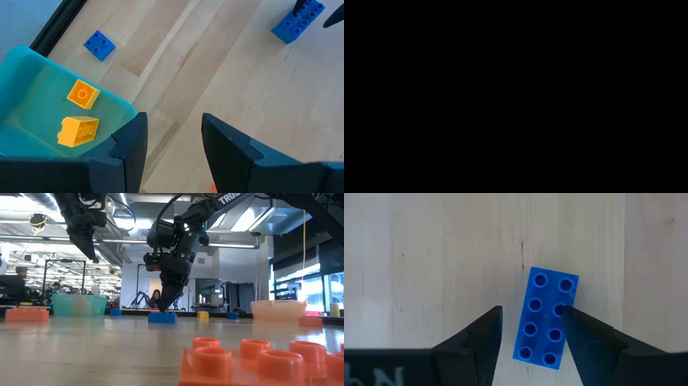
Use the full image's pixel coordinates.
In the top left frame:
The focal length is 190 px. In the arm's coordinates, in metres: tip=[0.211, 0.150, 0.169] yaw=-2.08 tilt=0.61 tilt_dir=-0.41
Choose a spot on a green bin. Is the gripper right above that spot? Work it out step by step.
Green bin: at (33, 99)
Where the gripper would land: (173, 132)
Gap right in the image ~ -0.223 m
Gap up in the image ~ 0.052 m
Image right, in the arm's axes = (cos(yaw), sin(yaw)) = (cos(-2.08), sin(-2.08)) = (-0.487, -0.873)
Image up, in the arm's axes = (-sin(yaw), cos(yaw)) = (0.873, -0.487)
Move = gap right * image right + gap up * image up = -0.223 * (-0.487, -0.873) + 0.052 * (0.873, -0.487) = (0.154, 0.169) m
New position = tip + move = (0.211, 0.150) + (0.154, 0.169) = (0.365, 0.319) m
Distance to move = sqrt(0.154**2 + 0.169**2) = 0.229 m
Lined up (within 0.02 m)? 0.229 >= 0.02, so no
